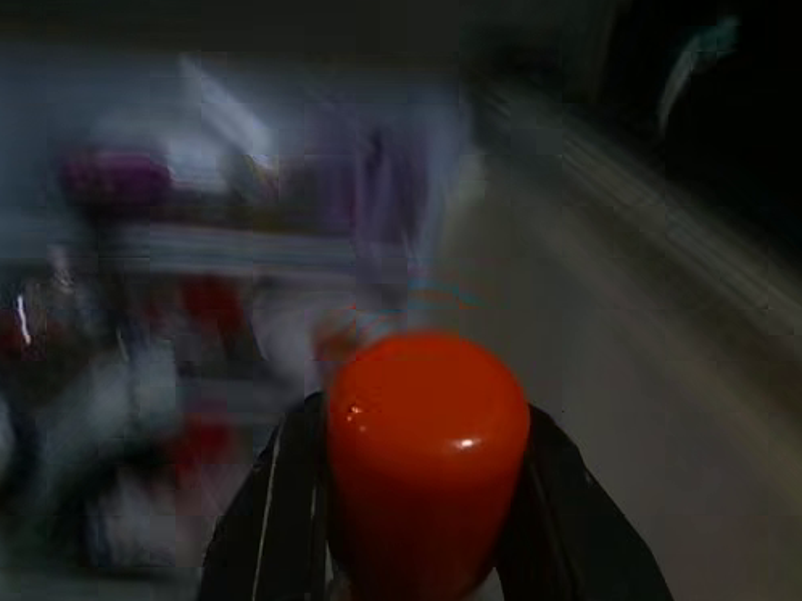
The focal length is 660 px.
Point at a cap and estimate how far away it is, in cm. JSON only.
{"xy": [427, 439], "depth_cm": 7.1}
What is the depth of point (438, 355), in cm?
8.6
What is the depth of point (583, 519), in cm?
7.3
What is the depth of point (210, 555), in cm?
7.1
